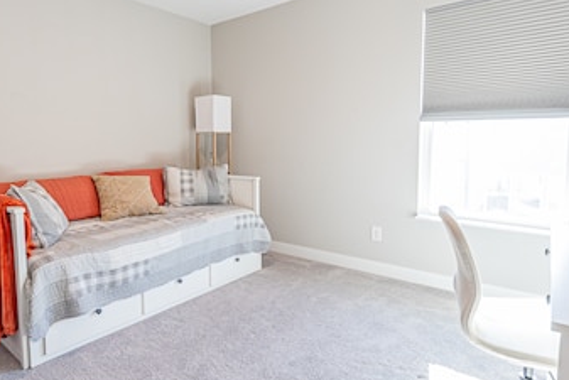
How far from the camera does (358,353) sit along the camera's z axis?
225 cm

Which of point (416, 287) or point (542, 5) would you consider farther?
point (416, 287)

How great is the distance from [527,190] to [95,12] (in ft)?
11.6

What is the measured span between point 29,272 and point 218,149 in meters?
2.66

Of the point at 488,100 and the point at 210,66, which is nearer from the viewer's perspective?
the point at 488,100

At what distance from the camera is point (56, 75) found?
2.81m

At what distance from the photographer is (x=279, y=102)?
12.5 ft

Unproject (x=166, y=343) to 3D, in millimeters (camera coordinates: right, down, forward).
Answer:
(-706, 879, 2209)

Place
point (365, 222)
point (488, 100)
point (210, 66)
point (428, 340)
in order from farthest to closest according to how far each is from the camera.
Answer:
point (210, 66), point (365, 222), point (488, 100), point (428, 340)

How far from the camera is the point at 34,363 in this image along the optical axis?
6.20ft

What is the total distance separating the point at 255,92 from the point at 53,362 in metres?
2.92

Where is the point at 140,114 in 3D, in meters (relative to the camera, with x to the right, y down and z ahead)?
(-1.42, -0.75, 3.57)

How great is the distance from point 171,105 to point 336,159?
1.77 meters

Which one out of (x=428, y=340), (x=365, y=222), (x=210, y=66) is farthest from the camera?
(x=210, y=66)

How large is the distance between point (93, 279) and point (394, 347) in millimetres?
1718

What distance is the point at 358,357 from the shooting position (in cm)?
222

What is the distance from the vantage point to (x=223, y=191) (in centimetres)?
346

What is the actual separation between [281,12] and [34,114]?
7.84 ft

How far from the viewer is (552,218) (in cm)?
281

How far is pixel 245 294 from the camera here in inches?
116

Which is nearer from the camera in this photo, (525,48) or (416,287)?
(525,48)

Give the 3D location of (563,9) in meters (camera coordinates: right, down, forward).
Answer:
(1.64, -1.11, 2.61)

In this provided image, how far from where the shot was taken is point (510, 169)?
2.94m
